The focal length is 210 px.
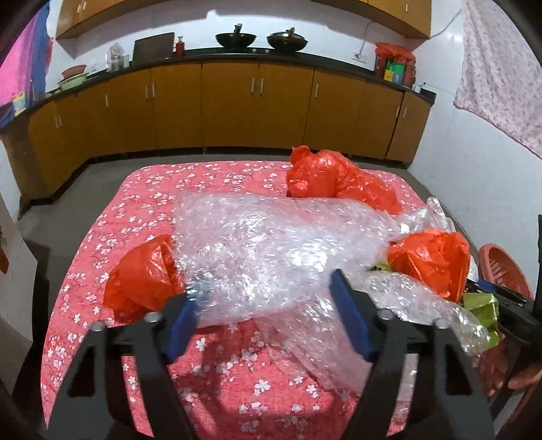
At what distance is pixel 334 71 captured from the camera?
1.117 meters

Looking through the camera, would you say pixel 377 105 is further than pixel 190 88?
Yes

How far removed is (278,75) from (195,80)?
0.550 metres

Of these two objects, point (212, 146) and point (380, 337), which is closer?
point (380, 337)

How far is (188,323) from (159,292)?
5.2 cm

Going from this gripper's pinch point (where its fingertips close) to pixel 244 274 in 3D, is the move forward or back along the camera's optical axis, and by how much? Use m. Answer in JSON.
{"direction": "back", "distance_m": 0.029}

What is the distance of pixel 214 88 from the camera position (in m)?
1.146

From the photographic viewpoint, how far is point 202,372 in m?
0.113

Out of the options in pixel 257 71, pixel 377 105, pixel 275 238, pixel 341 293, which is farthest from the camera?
pixel 377 105

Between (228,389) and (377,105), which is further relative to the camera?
(377,105)

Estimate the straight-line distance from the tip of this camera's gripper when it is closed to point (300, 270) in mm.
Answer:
28

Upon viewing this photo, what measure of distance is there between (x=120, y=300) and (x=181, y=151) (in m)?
1.569

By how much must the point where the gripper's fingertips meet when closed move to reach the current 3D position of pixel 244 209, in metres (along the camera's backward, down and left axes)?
(-0.007, -0.042, 0.017)

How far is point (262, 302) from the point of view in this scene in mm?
97

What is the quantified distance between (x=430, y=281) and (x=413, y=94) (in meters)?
1.870

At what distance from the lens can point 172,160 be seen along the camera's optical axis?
1.385 meters

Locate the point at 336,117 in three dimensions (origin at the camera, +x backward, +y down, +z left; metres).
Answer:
(-1.358, -0.761, -0.485)

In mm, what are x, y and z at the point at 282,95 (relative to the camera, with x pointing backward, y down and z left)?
(-1229, -843, -82)

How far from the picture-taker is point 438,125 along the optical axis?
1.222 meters

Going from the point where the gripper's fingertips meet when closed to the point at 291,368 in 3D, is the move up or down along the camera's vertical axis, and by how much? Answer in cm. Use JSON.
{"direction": "down", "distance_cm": 7.0}

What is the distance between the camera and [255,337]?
140 mm

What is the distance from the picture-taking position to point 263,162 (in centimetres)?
35.2

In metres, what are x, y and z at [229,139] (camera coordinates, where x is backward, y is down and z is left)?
(-1.414, -0.586, 0.297)

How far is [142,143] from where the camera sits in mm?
1309

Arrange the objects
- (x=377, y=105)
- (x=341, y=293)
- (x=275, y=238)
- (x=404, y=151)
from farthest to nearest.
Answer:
(x=404, y=151) → (x=377, y=105) → (x=275, y=238) → (x=341, y=293)

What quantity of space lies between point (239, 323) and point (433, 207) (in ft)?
0.873

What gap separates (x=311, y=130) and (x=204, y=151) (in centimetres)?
82.1
